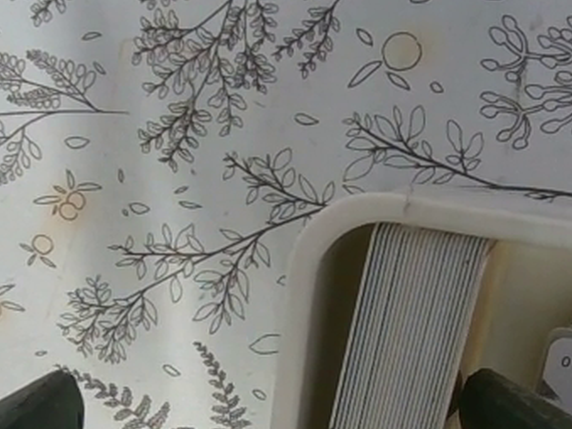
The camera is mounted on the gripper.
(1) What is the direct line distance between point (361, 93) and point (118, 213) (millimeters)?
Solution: 71
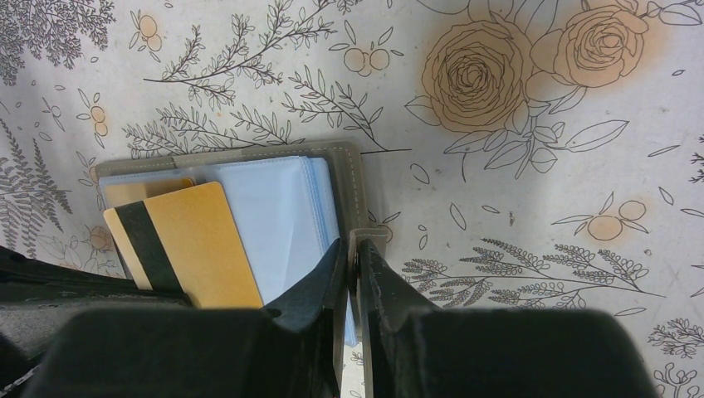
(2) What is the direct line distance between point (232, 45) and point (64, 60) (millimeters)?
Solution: 107
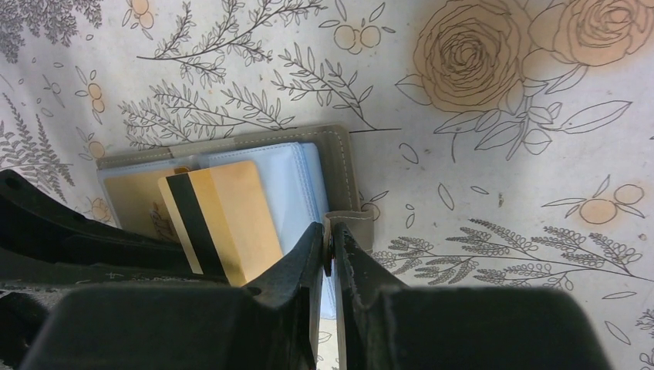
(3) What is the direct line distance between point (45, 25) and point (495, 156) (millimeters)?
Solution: 243
